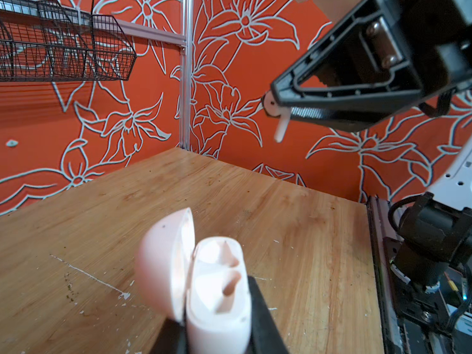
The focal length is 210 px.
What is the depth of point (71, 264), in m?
0.37
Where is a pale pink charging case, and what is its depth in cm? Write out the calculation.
Position in the image: (186, 279)
Opposite edges: (167, 316), (243, 258)
Apparent size = √((243 - 167)² + (316 - 258)²) = 96 px
Actual size ≈ 3.1 cm
Distance from the camera = focal length × actual size / apparent size = 210 × 3.1 / 96 = 6.8 cm
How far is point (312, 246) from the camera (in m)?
0.45
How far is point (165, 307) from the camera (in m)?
0.07
